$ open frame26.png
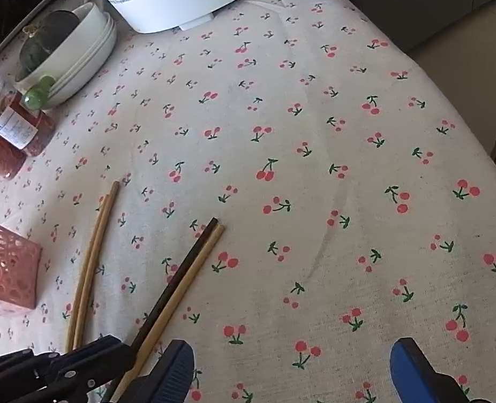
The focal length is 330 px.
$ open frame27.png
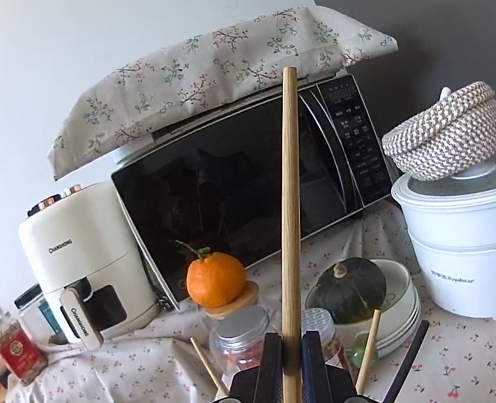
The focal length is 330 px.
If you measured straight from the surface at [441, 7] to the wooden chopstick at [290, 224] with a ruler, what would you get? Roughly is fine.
59 cm
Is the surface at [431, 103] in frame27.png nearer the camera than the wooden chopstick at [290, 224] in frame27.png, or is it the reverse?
the wooden chopstick at [290, 224] in frame27.png
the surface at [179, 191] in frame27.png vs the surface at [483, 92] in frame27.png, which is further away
the surface at [179, 191] in frame27.png
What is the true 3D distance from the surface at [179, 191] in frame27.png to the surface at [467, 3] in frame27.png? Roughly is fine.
58 cm
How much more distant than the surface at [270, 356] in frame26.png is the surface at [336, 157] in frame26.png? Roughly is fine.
4 cm
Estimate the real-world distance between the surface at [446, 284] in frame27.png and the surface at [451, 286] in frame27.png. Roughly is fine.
1 cm
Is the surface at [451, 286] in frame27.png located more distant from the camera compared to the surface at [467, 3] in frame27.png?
nope
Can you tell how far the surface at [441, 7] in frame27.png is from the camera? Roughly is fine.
46 cm
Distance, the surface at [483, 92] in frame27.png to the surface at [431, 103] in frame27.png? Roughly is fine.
32 cm
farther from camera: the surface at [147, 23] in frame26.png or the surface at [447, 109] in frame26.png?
the surface at [147, 23] in frame26.png
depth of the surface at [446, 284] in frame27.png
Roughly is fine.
35 cm
